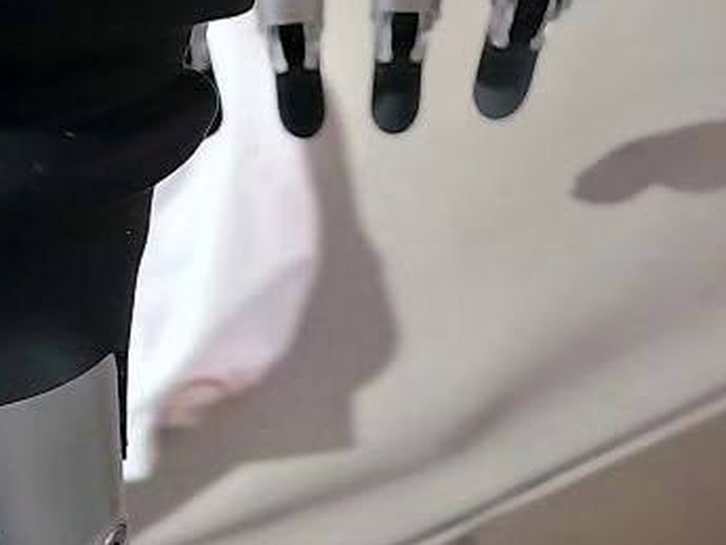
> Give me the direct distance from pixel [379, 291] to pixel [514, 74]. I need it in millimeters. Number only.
108
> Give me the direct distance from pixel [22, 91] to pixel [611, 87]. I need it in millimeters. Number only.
226
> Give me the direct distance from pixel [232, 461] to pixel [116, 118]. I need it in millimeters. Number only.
221
